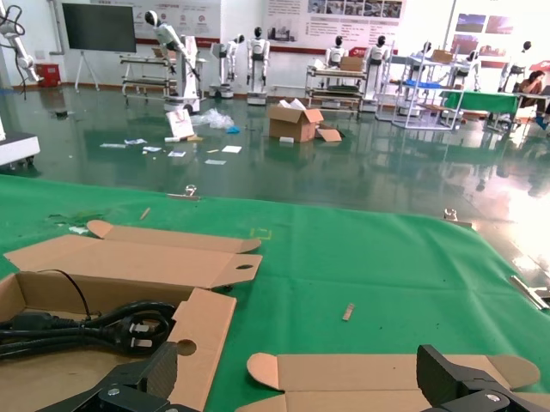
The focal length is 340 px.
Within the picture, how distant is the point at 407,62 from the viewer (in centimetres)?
471.7

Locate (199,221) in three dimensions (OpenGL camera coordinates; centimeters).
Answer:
(-15.1, -2.5, -66.1)

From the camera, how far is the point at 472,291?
1.625 ft

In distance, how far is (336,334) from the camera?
40.9 centimetres

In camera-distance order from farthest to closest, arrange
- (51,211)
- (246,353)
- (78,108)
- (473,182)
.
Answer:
1. (78,108)
2. (473,182)
3. (51,211)
4. (246,353)

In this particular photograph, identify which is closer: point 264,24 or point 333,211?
point 333,211

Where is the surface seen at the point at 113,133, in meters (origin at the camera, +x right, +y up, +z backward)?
(-1.926, 0.882, -3.936)

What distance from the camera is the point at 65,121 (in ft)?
13.773

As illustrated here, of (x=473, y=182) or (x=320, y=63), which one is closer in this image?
(x=473, y=182)

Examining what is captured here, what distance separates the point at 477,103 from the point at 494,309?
5.088 metres

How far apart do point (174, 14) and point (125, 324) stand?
6.165 meters

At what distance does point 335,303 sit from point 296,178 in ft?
8.662

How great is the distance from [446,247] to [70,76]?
692.5 cm

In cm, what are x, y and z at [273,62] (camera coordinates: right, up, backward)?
(-5.3, 248.5, -570.1)

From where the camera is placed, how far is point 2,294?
377mm

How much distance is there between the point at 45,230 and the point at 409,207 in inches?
98.69

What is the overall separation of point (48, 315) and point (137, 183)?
2598mm

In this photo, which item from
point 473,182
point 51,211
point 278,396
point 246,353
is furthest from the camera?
point 473,182

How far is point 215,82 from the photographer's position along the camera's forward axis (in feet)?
19.156

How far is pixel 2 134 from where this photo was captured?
2525 millimetres

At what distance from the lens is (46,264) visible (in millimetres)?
422

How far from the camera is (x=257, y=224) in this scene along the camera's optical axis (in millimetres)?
658
